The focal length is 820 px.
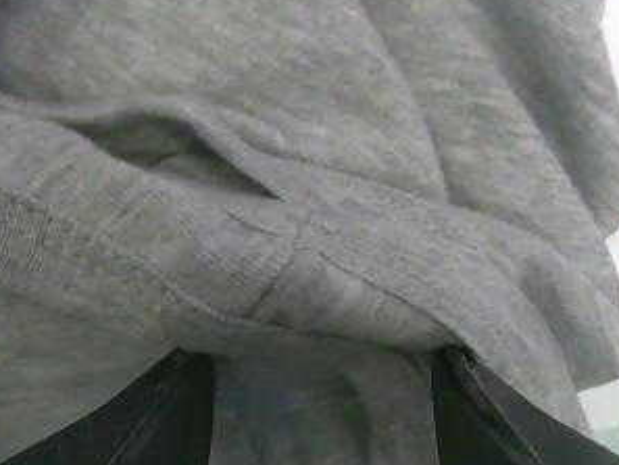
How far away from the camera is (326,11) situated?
0.143 meters

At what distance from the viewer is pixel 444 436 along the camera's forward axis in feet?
0.435

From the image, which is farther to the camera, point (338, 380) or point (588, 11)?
point (338, 380)

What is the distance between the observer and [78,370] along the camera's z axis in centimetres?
14.3

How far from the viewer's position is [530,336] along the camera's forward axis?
0.138 m

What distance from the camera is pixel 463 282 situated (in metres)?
0.133

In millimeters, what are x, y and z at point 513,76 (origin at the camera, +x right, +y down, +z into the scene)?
(39, -29, 155)

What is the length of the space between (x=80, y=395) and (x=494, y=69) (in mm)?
95

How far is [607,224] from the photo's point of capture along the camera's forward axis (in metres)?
0.162

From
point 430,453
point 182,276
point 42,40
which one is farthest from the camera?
point 430,453

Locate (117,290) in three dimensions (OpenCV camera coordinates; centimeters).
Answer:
(-2.7, 0.8, 11.7)

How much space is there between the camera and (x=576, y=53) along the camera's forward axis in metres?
0.150

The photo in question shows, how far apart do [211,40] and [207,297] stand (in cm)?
4.7

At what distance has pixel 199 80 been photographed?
141mm

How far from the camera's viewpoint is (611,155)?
0.510 feet

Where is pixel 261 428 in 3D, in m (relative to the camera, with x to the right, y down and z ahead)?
(-0.010, 0.042, 0.173)

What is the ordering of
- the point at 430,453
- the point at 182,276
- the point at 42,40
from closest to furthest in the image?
the point at 182,276 < the point at 42,40 < the point at 430,453

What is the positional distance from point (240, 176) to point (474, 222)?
4.3 cm

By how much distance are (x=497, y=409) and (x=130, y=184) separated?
6.0 centimetres

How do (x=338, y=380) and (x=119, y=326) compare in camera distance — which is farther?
(x=338, y=380)

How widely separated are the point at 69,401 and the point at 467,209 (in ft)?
0.267

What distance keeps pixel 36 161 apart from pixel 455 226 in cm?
7.1

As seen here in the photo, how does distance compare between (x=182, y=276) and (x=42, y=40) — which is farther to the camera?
(x=42, y=40)
